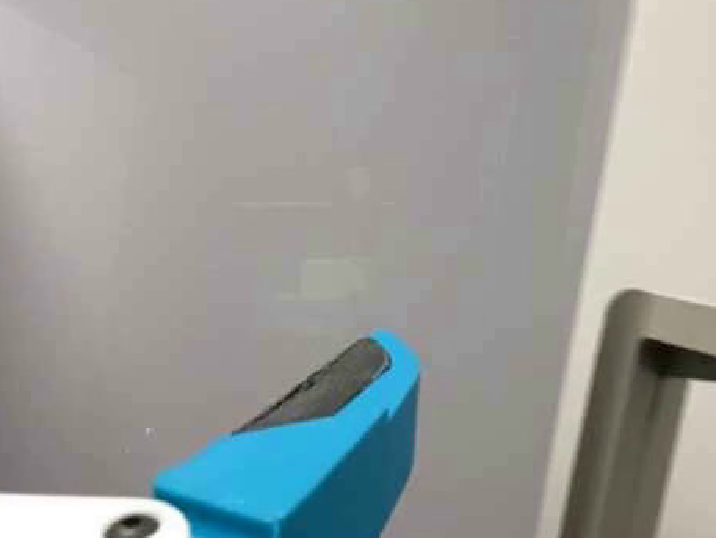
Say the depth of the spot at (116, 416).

31 centimeters

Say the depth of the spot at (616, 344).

32 centimeters

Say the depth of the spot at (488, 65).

29 centimeters

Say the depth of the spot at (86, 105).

31 centimeters

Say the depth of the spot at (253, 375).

31 centimeters

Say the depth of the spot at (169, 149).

30 centimeters

